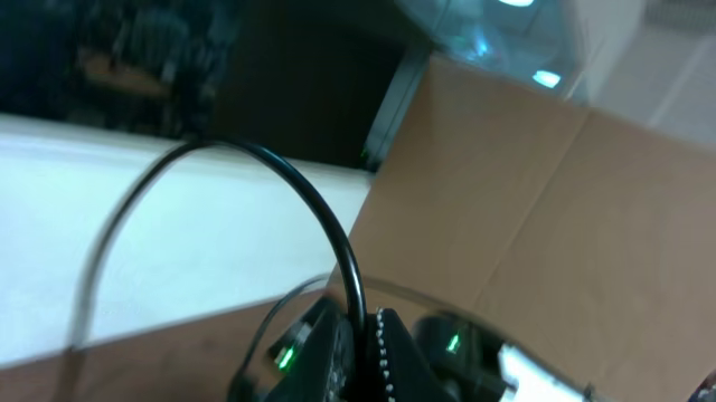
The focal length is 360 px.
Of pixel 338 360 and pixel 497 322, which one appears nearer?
pixel 338 360

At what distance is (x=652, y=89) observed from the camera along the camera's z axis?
2.723 meters

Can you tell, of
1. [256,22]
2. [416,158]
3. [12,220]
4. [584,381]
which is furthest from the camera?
[416,158]

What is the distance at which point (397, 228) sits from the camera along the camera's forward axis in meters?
1.024

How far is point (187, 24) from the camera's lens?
591 mm

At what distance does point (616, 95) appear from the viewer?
2850 millimetres

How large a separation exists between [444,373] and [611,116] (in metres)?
0.731

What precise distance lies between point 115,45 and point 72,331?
46.9 cm

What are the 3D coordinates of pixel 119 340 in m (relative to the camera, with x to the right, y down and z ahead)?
(-0.446, 0.256, 0.664)

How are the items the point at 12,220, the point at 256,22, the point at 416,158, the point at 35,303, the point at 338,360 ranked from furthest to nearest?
1. the point at 416,158
2. the point at 256,22
3. the point at 35,303
4. the point at 12,220
5. the point at 338,360

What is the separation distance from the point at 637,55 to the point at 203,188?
3.393m

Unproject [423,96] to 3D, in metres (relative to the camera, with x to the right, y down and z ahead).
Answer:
(0.168, -0.282, 0.975)

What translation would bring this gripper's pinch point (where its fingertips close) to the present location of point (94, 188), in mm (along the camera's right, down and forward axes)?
(-384, -53, 425)

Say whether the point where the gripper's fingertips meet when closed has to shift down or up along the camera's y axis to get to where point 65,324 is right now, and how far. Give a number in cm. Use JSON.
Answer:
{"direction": "down", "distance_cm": 16.6}

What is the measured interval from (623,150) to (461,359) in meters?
0.694

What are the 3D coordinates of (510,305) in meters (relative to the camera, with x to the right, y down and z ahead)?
(0.353, 0.245, 0.853)

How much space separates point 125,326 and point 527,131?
92.0 cm

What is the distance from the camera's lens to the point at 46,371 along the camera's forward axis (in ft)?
1.844

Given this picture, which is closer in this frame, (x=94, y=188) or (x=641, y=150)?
(x=94, y=188)

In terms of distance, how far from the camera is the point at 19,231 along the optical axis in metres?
0.478

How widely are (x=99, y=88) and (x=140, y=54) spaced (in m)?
0.082

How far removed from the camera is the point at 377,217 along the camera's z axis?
1063mm

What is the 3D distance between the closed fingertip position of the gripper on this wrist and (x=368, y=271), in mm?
999

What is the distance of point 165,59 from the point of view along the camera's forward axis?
1.924 ft

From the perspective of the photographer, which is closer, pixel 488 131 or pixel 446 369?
pixel 446 369

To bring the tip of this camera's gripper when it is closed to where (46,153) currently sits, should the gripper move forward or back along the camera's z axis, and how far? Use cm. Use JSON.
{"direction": "forward", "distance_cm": 36.4}

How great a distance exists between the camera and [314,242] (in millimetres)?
993
